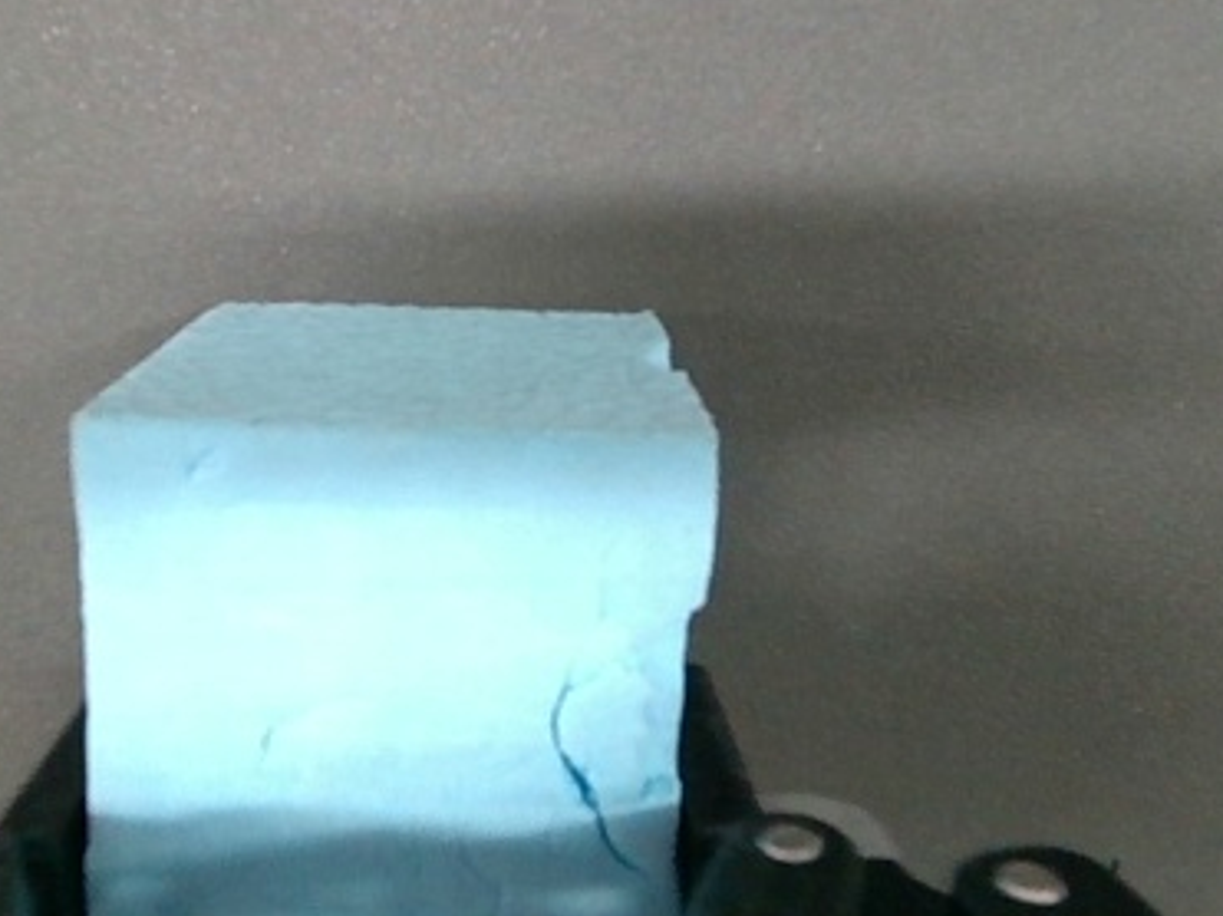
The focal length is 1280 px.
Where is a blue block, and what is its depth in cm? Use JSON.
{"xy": [400, 542], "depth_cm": 10.8}
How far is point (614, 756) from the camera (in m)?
0.11
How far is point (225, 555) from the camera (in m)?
0.11
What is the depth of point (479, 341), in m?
0.15
